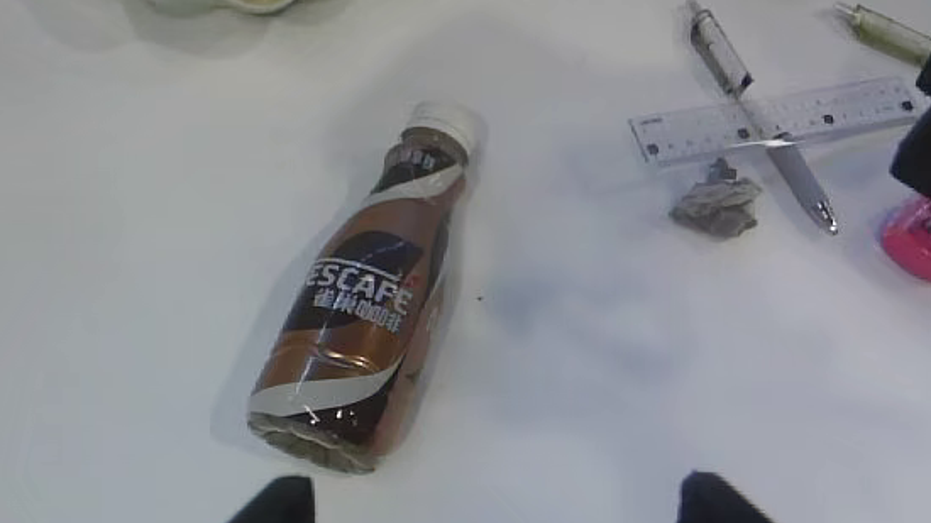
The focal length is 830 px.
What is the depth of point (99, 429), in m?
0.352
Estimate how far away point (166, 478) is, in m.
0.345
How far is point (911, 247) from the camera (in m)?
0.390
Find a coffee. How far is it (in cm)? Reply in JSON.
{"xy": [359, 317], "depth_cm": 31.5}
